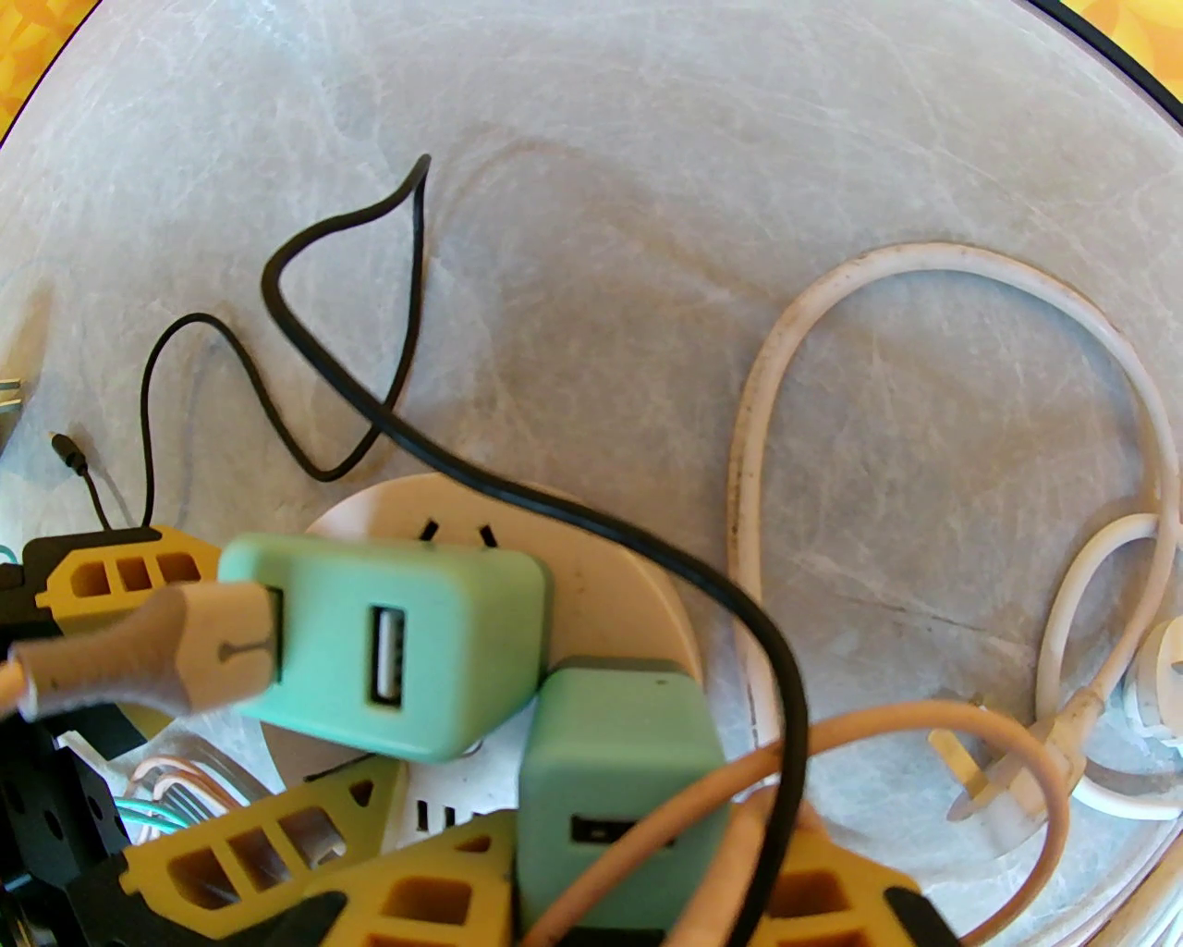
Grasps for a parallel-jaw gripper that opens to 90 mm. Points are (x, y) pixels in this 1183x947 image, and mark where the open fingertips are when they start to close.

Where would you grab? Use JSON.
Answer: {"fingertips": [[416, 513], [447, 387]]}

